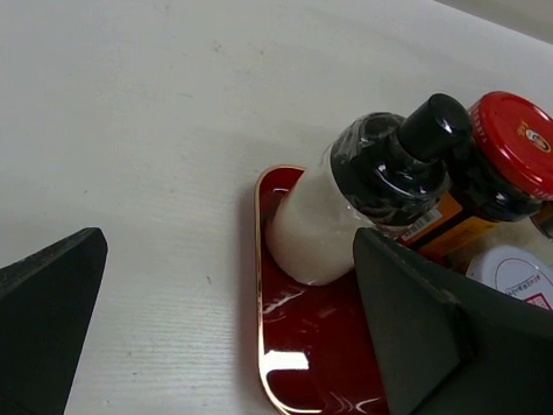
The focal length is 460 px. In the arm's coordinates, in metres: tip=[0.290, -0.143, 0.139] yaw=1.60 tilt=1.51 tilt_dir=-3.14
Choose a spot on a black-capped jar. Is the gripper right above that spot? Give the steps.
Black-capped jar: pixel (326, 217)
Where the gripper would land: (146, 346)
Gap right in the picture ~ 0.077 m
Gap up in the picture ~ 0.058 m
Picture right, in the arm's axes = (cos(yaw), sin(yaw)) = (cos(1.60), sin(1.60)) = (-0.029, 1.000)
Picture up, in the arm's axes = (-sin(yaw), cos(yaw)) = (-1.000, -0.029)
Move = gap right * picture right + gap up * picture up = 0.077 * (-0.029, 1.000) + 0.058 * (-1.000, -0.029) = (-0.060, 0.075) m
Target = tip + move = (0.290, -0.143) + (-0.060, 0.075) = (0.230, -0.068) m
Length of the move = sqrt((-0.060)**2 + 0.075**2) = 0.096 m
Lined up (within 0.02 m)? 0.096 >= 0.02, so no
